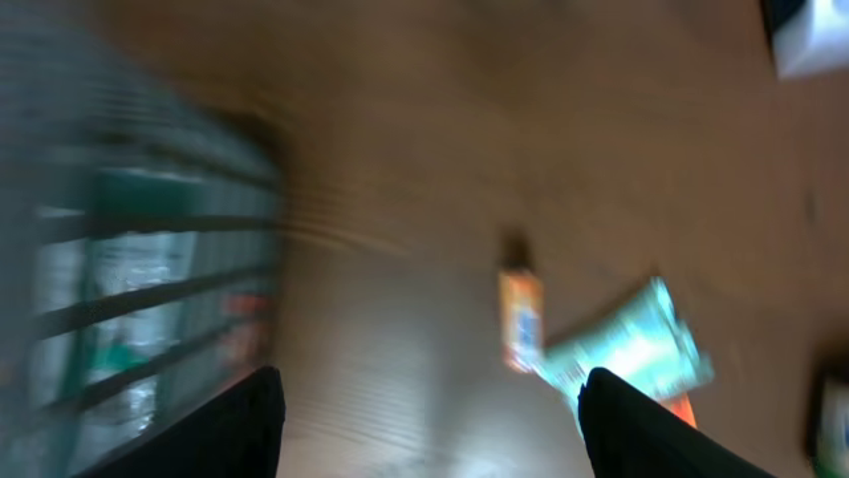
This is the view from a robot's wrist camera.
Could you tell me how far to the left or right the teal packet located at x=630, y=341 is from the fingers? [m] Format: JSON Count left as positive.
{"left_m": -0.183}

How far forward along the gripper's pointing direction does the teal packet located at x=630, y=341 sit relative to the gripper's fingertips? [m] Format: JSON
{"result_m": 0.235}

